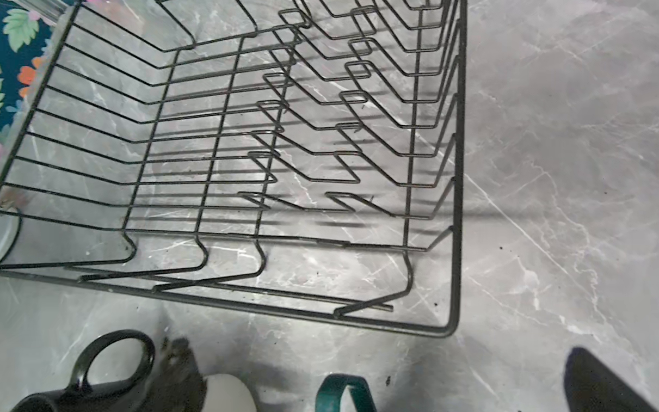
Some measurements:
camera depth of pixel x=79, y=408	33.2 cm
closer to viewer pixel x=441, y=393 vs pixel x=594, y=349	pixel x=594, y=349
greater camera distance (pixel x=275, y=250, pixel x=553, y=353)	pixel x=275, y=250
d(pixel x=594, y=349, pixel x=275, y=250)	27.4 cm
